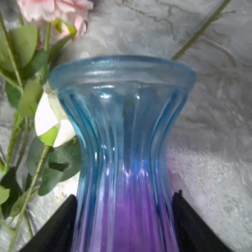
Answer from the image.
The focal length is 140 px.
side-to-side offset of the white rosebud at (48,121) from fingertips
A. right by 67mm
B. left by 67mm
B
Teleop question: on the wrist feed, do I drive up or down to aim at the white rosebud at (48,121)?
A. down
B. up
B
What depth does the camera see the white rosebud at (48,121) at?
A. 45mm
B. 90mm
C. 126mm
D. 64mm
C
